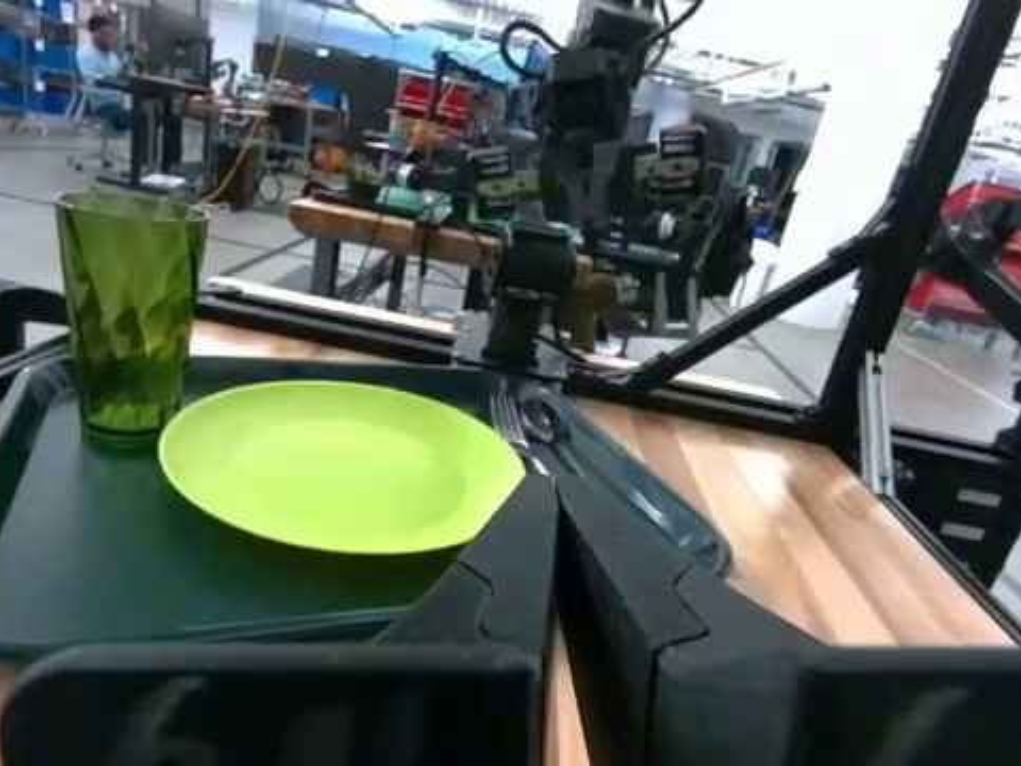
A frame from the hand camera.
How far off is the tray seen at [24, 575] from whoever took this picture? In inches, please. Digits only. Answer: 13.2
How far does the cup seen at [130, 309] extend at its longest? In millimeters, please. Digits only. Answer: 177
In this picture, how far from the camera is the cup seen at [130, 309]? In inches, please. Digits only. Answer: 17.2
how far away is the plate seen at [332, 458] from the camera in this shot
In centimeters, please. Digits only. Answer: 50.0
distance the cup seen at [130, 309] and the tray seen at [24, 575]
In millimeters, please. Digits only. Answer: 174
